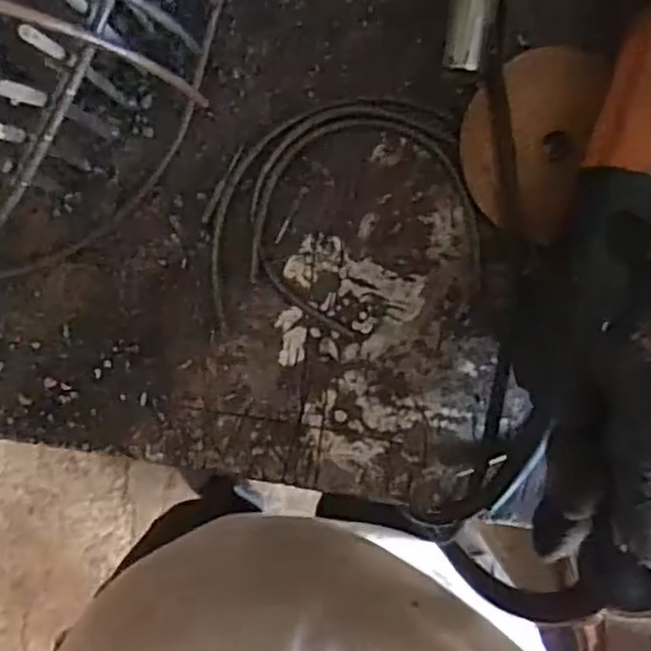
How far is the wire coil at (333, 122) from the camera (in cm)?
36.3
